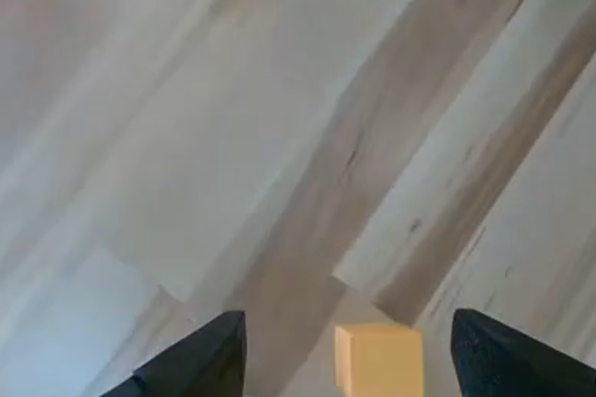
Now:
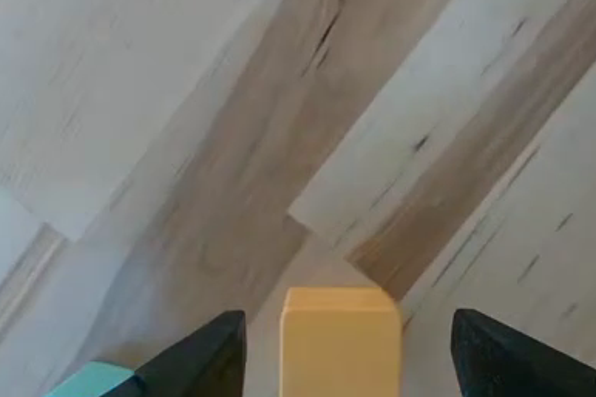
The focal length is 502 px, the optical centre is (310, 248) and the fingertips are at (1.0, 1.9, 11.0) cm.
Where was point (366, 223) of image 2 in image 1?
[384, 279]
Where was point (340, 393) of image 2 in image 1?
[390, 385]
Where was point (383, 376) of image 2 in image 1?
[416, 372]
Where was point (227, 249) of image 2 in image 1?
[293, 301]
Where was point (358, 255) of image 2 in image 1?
[380, 300]
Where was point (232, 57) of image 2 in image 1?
[291, 174]
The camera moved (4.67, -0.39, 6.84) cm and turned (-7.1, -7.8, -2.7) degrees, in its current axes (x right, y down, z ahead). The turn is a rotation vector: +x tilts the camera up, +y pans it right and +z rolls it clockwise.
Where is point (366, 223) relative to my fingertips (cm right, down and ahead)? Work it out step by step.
Same point in image 1: (384, 279)
Lens distortion: small
Without the rotation = (384, 279) rotated by (7.1, 7.8, 2.7) degrees = (456, 222)
Disparity in x = 456 - 366 = 90 px
Pixels from centre = 456 - 310 = 146 px
Depth = (focal length * move right - pixels from centre * move ahead) / disparity = (502 * 4.67 - 146 * 6.84) / 90 = (2344.34 - 998.64) / 90 = 1345.7 / 90 = 15.0 cm
Right of the camera = (x - centre x) * depth / focal length = (366 - 310) * 15.0 / 502 = 1.7 cm
Down from the camera = (y - centre y) * depth / focal length = (223 - 248) * 15.0 / 502 = -0.7 cm
From the fingertips = (right, down, depth) - fingertips = (1.7, -0.7, 15.0) - (1.0, 1.9, 11.0) = (0.7, -2.6, 4.0) cm
If I closed now, would that point be between the fingertips? no
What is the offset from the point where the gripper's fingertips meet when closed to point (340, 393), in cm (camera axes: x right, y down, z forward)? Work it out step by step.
Same point in image 1: (390, 385)
Lens distortion: small
Without the rotation = (390, 385) rotated by (7.1, 7.8, 2.7) degrees = (454, 328)
Disparity in x = 454 - 340 = 114 px
Pixels from centre = 454 - 310 = 144 px
Depth = (focal length * move right - pixels from centre * move ahead) / disparity = (502 * 4.67 - 144 * 6.84) / 114 = (2344.34 - 984.96) / 114 = 1359.38 / 114 = 11.9 cm
Right of the camera = (x - centre x) * depth / focal length = (340 - 310) * 11.9 / 502 = 0.7 cm
Down from the camera = (y - centre y) * depth / focal length = (393 - 248) * 11.9 / 502 = 3.4 cm
From the fingertips = (right, down, depth) - fingertips = (0.7, 3.4, 11.9) - (1.0, 1.9, 11.0) = (-0.3, 1.5, 0.9) cm
If I closed now, would that point be between the fingertips? maybe
